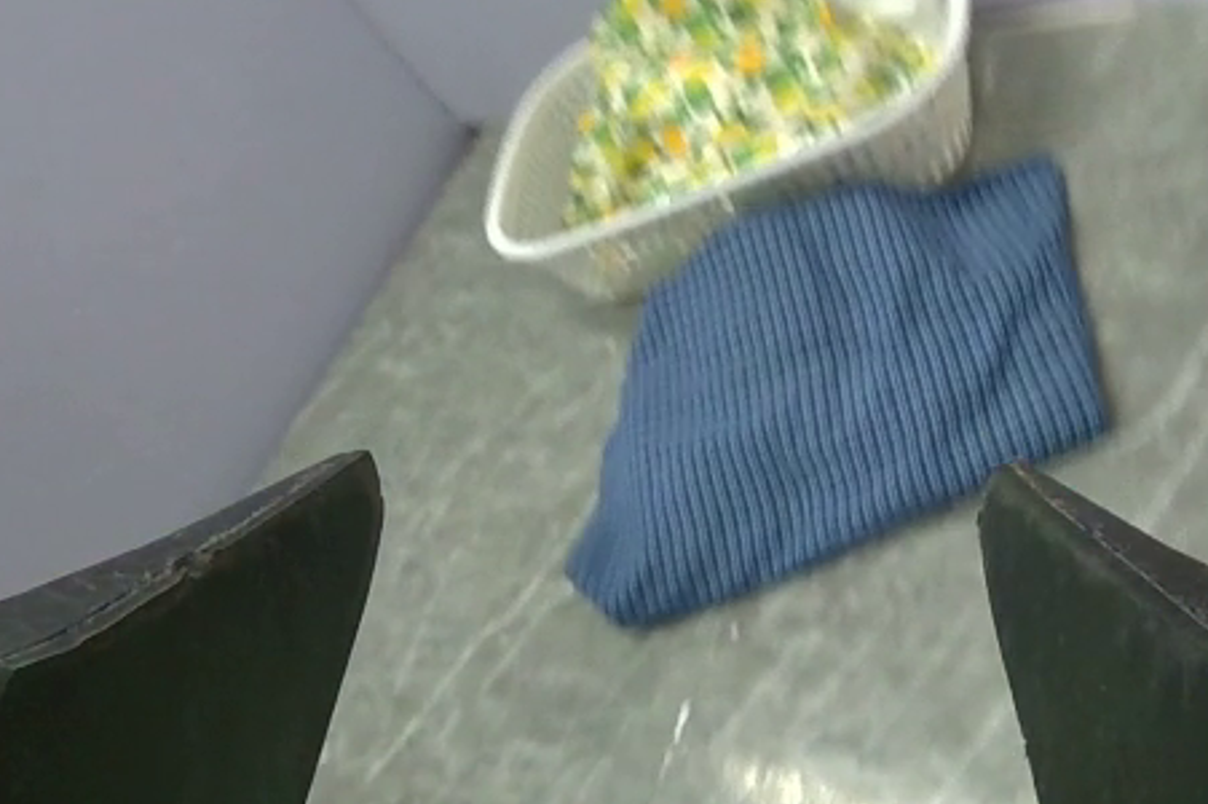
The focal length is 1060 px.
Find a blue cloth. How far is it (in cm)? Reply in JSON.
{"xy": [861, 349], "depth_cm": 56.2}
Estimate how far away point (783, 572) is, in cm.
53.9
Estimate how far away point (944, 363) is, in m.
0.54
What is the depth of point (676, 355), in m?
0.61
